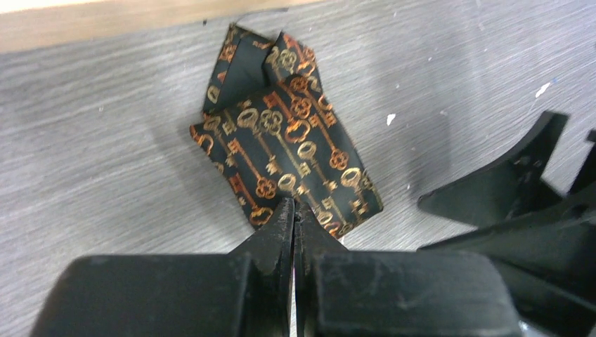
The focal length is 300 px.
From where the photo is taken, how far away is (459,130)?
0.287 meters

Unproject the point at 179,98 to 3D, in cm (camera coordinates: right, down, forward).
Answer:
(-6.8, -4.1, 17.4)

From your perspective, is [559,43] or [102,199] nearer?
[102,199]

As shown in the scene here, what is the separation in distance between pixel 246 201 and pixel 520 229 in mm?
134

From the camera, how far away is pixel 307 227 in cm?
10.5

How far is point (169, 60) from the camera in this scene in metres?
0.169

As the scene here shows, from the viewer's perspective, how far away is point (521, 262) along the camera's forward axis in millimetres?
151

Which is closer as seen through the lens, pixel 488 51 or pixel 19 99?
pixel 19 99

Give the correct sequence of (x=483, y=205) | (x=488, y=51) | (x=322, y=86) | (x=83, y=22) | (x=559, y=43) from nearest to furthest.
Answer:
(x=83, y=22), (x=322, y=86), (x=483, y=205), (x=488, y=51), (x=559, y=43)

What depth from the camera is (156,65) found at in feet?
0.546

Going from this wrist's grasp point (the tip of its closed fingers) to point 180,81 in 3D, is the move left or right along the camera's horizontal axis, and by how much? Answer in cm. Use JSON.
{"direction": "left", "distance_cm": 6.5}

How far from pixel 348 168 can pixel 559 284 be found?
0.380 ft

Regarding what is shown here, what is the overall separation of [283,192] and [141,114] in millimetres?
92

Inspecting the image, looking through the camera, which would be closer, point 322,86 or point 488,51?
point 322,86

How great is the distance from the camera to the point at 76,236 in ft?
0.518

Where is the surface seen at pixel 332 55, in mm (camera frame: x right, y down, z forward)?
(25, -82, 216)

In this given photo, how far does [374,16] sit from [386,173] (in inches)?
4.83

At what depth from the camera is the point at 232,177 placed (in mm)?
145

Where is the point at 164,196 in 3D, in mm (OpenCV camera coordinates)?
(-77, 15, 176)

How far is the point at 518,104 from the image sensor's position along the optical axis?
1.070 ft

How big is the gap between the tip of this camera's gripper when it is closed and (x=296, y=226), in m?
0.040

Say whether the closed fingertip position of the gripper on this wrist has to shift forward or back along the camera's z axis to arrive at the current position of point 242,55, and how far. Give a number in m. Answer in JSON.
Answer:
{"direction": "forward", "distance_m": 0.033}

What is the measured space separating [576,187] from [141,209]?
0.277 meters

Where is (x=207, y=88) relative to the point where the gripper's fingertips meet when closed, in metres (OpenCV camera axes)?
(-0.051, -0.066, 0.030)

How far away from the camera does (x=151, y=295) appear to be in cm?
3.2

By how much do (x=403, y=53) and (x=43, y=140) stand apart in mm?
245

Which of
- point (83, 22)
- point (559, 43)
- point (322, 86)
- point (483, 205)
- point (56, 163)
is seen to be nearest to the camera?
point (83, 22)
